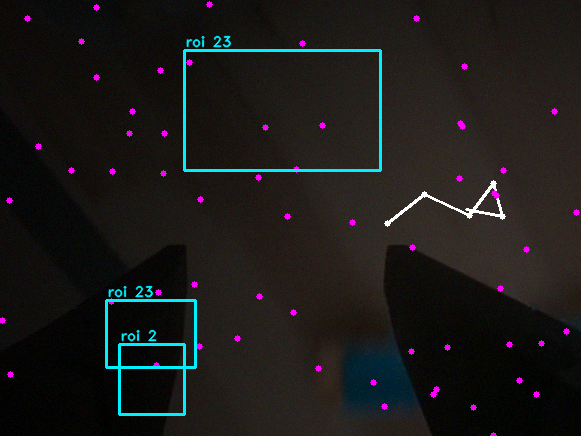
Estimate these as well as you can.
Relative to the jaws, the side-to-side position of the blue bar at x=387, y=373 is 5.0 cm to the right.
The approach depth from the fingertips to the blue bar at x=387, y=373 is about 7.2 cm.
